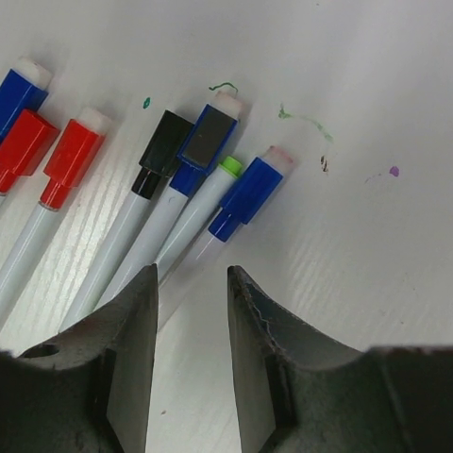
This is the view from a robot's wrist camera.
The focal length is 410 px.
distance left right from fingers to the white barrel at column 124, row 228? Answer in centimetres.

Left by 2.8 cm.

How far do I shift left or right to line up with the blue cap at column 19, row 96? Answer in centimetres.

Left by 6.6 cm.

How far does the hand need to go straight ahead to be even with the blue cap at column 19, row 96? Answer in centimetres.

5.6 cm.

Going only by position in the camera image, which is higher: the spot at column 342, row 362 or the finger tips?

The finger tips.

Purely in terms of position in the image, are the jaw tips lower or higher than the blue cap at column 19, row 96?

Lower.

